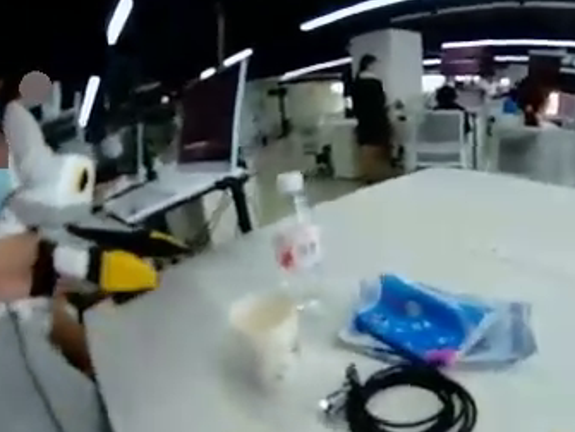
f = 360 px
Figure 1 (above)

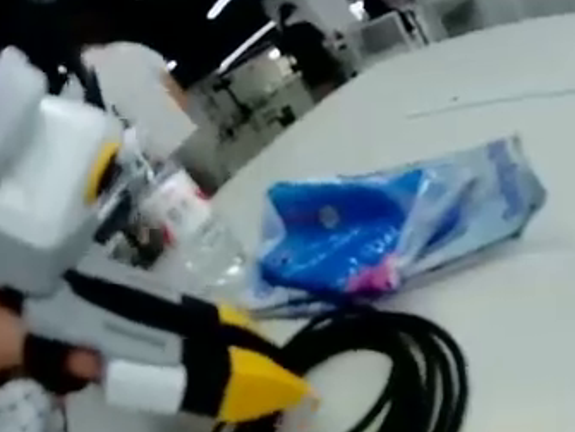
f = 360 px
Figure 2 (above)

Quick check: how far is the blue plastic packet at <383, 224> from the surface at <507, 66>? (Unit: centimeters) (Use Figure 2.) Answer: A straight line from the blue plastic packet at <383, 224> to the surface at <507, 66> would be 38.5 cm long.
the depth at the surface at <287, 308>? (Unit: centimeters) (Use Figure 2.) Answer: The distance between the lens and the surface at <287, 308> is 23.0 cm.
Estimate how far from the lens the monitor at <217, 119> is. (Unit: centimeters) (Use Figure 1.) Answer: From the lens, the monitor at <217, 119> is about 77.7 cm away.
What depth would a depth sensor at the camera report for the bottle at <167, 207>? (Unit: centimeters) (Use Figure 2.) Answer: The bottle at <167, 207> sits 31.5 cm from the camera.
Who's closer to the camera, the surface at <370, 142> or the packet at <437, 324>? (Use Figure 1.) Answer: Depth-wise, of the surface at <370, 142> and the packet at <437, 324>, the nearer is the packet at <437, 324>.
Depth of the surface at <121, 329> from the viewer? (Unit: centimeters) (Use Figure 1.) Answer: The depth of the surface at <121, 329> is 52.5 cm.
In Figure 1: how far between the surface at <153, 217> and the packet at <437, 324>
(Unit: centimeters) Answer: The packet at <437, 324> lies at a distance from the surface at <153, 217> of about 52.7 cm.
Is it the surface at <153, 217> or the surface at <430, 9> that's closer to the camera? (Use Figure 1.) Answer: Weighing the surface at <153, 217> against the surface at <430, 9> for camera distance, the nearer is the surface at <153, 217>.
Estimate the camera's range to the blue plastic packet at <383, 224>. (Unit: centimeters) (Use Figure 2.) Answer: The estimated depth of the blue plastic packet at <383, 224> from the camera is 20.3 cm.
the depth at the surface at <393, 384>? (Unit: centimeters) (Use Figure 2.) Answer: Relative to the camera, the surface at <393, 384> sits at a depth of 13.3 cm.
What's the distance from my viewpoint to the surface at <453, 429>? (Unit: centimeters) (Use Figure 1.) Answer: The camera sees the surface at <453, 429> at a depth of 23.0 cm.
